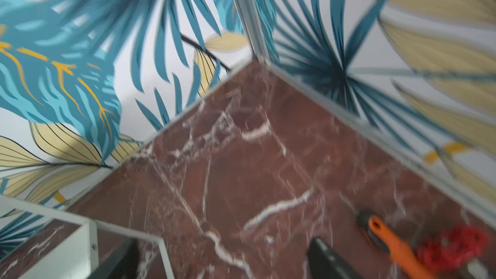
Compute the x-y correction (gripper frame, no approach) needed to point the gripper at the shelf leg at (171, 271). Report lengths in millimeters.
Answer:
left by 92mm, down by 273mm
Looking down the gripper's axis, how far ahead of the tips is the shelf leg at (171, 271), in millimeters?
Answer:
150mm
